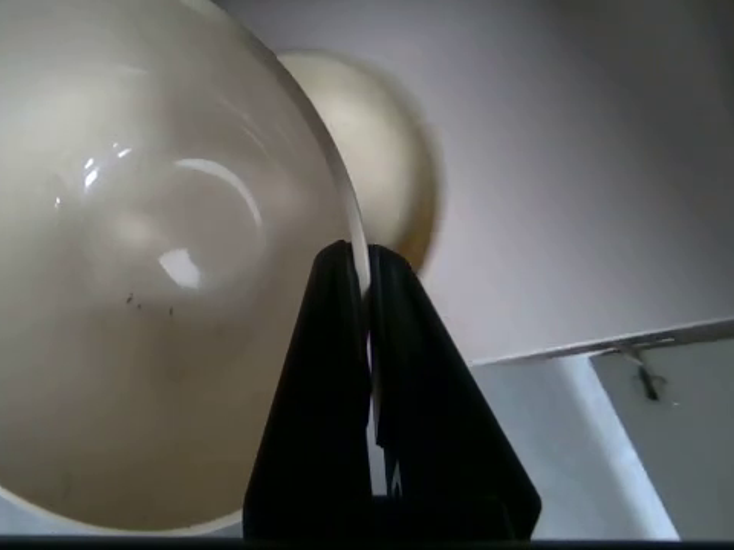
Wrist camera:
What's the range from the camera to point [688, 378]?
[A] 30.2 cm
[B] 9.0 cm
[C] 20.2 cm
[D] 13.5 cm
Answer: [A] 30.2 cm
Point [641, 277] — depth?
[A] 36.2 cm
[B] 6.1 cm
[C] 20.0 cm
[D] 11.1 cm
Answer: [C] 20.0 cm
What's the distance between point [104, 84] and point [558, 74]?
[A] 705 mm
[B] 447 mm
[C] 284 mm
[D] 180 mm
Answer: [D] 180 mm
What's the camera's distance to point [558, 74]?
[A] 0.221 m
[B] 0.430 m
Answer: [A] 0.221 m
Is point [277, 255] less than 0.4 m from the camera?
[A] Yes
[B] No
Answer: [A] Yes
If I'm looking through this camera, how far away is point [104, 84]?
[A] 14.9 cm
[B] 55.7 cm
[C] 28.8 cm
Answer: [A] 14.9 cm
